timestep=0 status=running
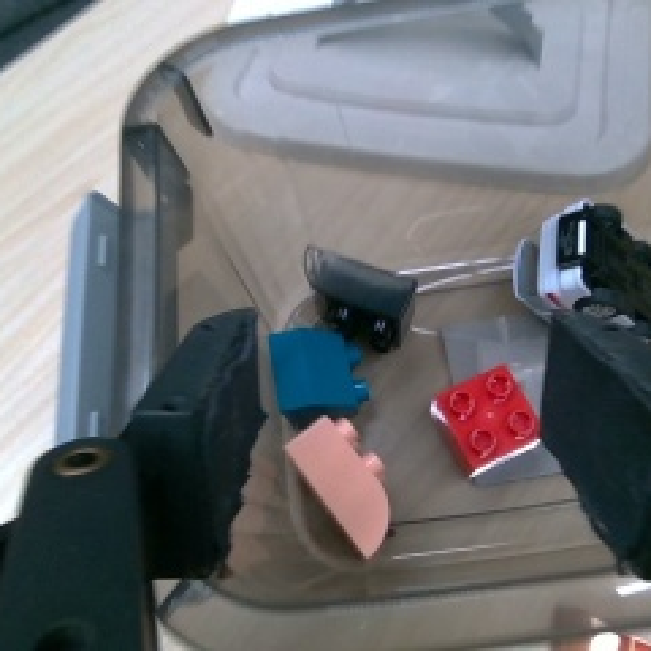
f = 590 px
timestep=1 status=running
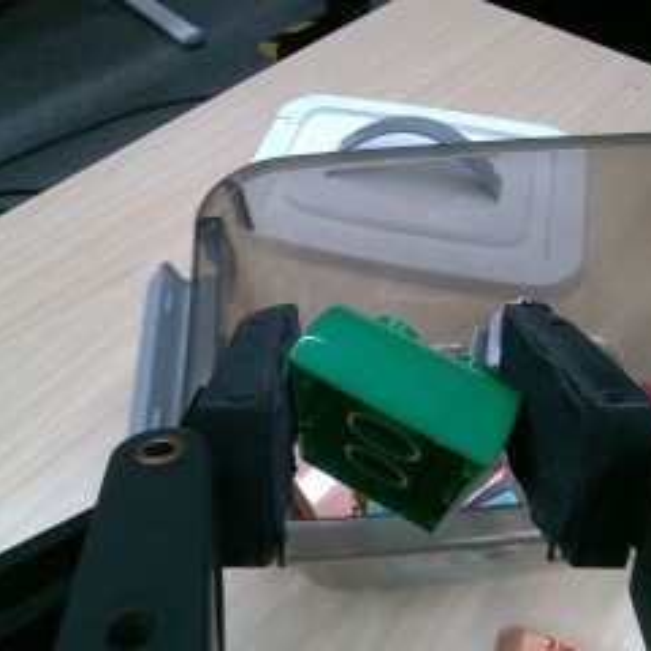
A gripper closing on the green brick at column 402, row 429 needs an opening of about 33 mm.
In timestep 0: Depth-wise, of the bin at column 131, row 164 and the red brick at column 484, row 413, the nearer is the bin.
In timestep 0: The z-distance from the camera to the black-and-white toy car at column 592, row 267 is 211 mm.
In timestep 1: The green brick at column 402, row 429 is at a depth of 90 mm.
